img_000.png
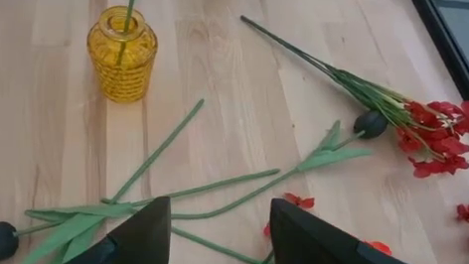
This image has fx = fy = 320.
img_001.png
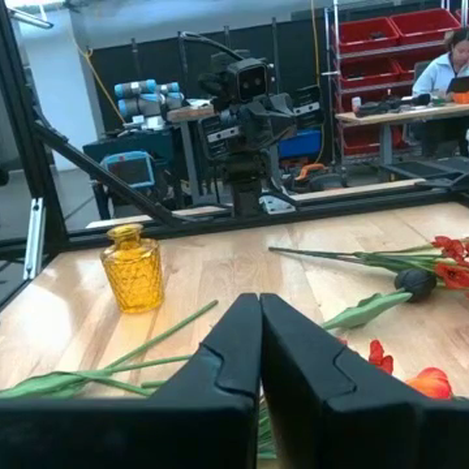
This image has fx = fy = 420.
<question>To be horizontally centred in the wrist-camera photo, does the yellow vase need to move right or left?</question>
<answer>right</answer>
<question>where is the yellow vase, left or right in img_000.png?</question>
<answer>left</answer>
